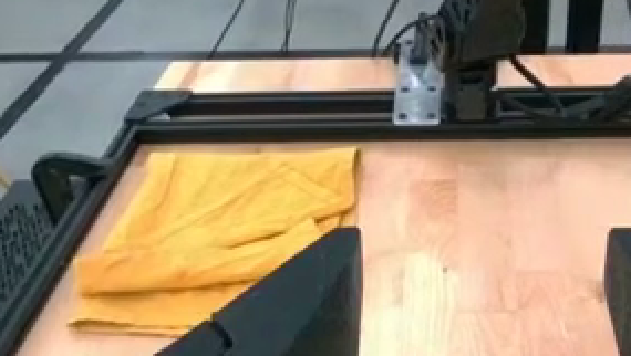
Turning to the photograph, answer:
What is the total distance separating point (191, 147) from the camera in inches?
31.67

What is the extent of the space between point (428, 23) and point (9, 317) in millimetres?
511

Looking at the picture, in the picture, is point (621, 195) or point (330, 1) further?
point (330, 1)

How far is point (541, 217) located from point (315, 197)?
0.702ft

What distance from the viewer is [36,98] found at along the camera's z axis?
2760 millimetres

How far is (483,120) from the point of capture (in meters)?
0.756

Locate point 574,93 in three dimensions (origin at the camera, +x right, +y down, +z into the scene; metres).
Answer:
(0.290, -0.094, 0.768)

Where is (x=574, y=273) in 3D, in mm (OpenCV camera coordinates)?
(221, 82, 591)

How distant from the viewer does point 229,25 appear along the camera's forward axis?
3.030 meters

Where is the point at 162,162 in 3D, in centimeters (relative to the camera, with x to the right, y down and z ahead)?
(-15.4, -1.7, 77.2)

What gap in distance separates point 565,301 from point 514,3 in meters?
0.270

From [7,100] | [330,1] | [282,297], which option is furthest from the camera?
[330,1]

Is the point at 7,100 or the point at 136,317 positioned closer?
the point at 136,317

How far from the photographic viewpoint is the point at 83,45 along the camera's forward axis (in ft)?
10.009

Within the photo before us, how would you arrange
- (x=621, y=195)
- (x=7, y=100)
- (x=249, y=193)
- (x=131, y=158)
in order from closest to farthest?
(x=621, y=195) < (x=249, y=193) < (x=131, y=158) < (x=7, y=100)

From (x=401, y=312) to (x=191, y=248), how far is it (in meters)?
0.193

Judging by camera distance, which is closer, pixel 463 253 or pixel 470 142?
pixel 463 253

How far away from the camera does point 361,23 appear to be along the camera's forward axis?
9.533 ft

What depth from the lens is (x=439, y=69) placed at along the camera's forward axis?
2.469ft

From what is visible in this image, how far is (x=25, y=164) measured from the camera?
2.428 meters

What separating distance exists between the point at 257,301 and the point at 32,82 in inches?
117.59

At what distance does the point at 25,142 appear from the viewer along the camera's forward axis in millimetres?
2524

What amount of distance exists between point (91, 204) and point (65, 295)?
10.5 centimetres
